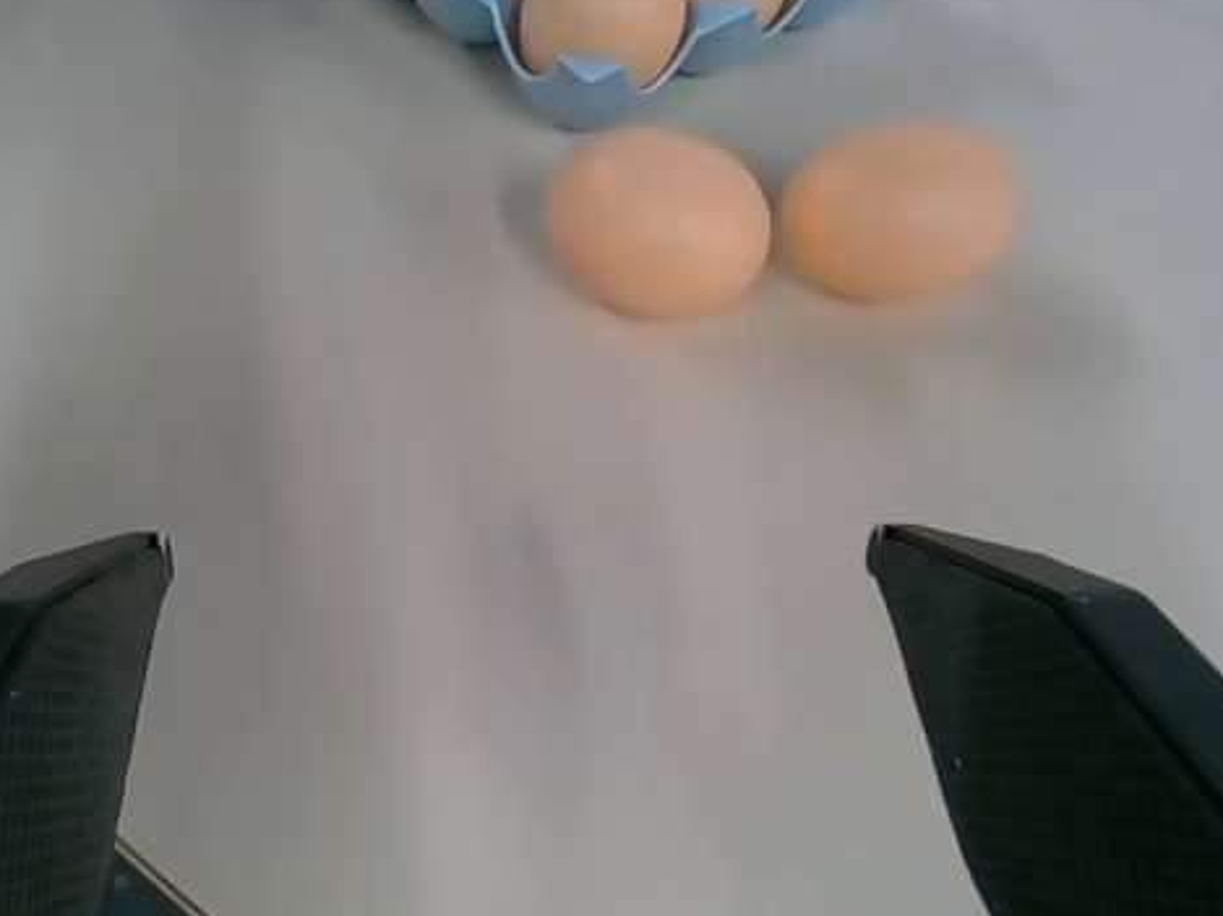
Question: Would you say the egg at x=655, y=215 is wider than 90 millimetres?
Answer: No

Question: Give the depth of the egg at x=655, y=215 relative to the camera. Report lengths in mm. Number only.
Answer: 226

